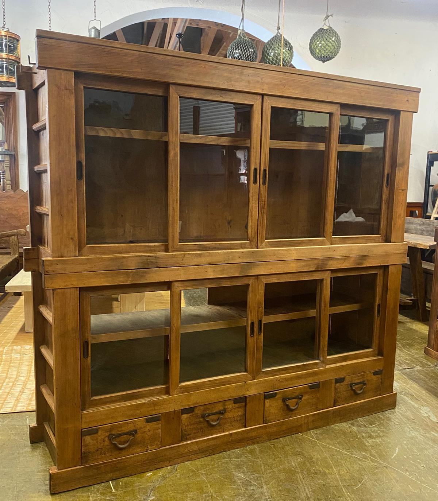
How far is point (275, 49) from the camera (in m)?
2.312
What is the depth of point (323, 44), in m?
3.525
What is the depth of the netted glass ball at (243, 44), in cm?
217.4
